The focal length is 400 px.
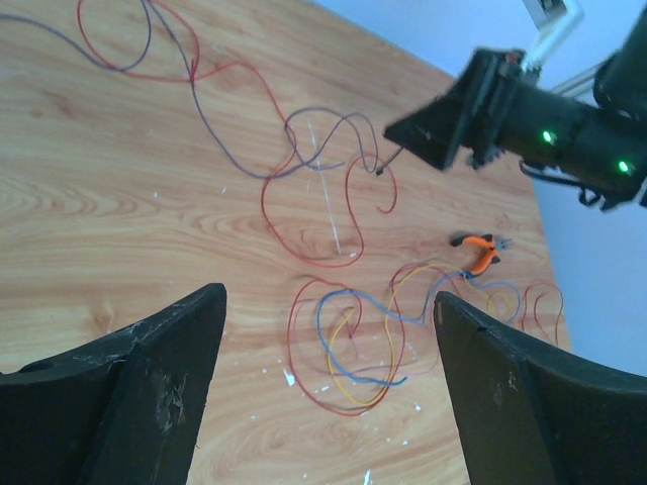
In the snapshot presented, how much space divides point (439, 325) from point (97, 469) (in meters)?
0.11

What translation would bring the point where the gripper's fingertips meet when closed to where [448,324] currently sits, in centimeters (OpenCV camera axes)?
(4.0, 0.8, -1.9)

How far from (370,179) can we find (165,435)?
45.0 centimetres

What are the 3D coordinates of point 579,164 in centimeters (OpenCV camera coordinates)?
(19.2, -6.3, 30.0)

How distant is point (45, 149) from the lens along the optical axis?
30.0 centimetres

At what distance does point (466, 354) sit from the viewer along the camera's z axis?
112 millimetres

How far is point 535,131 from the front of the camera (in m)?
0.31

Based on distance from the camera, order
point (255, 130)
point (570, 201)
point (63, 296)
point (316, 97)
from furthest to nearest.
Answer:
point (570, 201), point (316, 97), point (255, 130), point (63, 296)

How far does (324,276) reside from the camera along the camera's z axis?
431mm

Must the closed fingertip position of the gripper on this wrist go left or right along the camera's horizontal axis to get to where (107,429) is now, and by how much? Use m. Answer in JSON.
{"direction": "left", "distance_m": 0.041}

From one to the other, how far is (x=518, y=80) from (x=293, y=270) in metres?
0.26

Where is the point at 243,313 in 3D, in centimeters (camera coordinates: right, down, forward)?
(-8.0, 6.2, 36.4)

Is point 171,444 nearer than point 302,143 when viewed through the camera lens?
Yes

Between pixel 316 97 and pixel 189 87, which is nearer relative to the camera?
pixel 189 87

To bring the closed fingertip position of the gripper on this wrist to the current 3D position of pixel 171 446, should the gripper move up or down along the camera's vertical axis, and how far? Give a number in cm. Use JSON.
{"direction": "down", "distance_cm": 3.3}

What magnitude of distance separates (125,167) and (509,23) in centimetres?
63.5

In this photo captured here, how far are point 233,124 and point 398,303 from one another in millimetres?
283

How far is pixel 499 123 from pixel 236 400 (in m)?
0.32

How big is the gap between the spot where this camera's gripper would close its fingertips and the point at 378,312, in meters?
0.33

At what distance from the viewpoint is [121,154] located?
33.3cm

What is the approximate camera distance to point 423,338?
500mm

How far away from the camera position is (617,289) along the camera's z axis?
752 millimetres

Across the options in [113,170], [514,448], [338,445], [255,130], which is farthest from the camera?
[255,130]

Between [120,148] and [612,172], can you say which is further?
[120,148]

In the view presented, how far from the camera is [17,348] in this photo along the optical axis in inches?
10.25

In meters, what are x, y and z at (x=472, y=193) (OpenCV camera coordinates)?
(0.241, -0.089, 0.665)

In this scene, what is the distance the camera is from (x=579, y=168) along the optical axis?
30.2cm
